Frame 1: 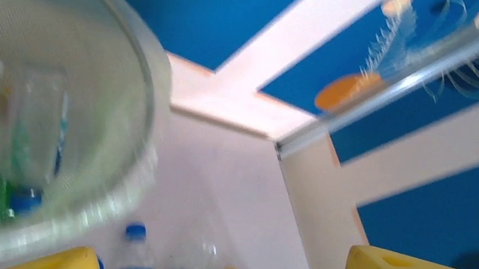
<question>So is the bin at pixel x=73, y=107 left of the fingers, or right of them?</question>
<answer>With respect to the fingers, the bin at pixel x=73, y=107 is located on the left.</answer>
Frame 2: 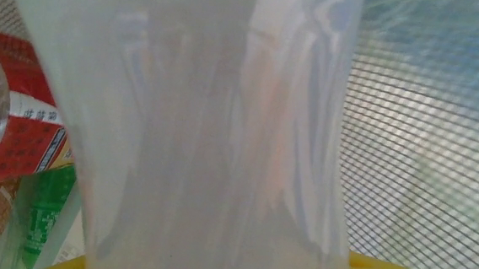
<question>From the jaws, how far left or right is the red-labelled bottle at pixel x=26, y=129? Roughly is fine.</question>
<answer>In the left-right direction, the red-labelled bottle at pixel x=26, y=129 is displaced from the claw by 8cm left.</answer>
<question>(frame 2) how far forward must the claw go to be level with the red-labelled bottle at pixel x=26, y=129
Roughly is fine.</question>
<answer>Moving straight along its axis, the tool tip reaches the level of the red-labelled bottle at pixel x=26, y=129 after 5cm.</answer>
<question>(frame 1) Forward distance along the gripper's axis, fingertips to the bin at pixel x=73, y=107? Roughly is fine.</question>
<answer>Projected onto the approach axis, the distance from the fingertips to the bin at pixel x=73, y=107 comes to 25cm.</answer>
